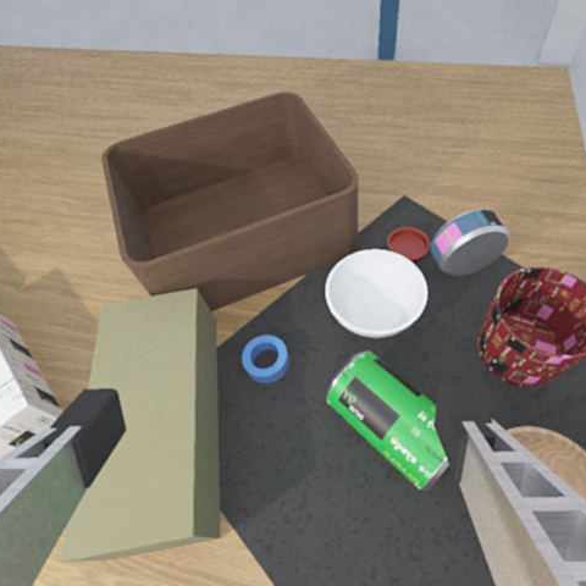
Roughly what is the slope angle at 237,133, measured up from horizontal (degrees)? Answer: Approx. 90°
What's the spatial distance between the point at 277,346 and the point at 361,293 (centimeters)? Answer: Approx. 12.4 centimeters
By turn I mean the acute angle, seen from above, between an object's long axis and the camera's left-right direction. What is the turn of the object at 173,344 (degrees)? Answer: Approx. 83°
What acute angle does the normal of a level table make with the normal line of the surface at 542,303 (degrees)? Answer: Approx. 86°
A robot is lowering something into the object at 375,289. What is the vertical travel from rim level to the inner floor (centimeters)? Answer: Approx. 3.8 centimeters
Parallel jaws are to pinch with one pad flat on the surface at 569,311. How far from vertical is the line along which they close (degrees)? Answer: Approx. 86°
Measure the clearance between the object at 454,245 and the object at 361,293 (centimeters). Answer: Approx. 2.8 centimeters
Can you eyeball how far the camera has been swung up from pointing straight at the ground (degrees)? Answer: Approx. 34°
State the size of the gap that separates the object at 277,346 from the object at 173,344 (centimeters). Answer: Approx. 3.3 centimeters
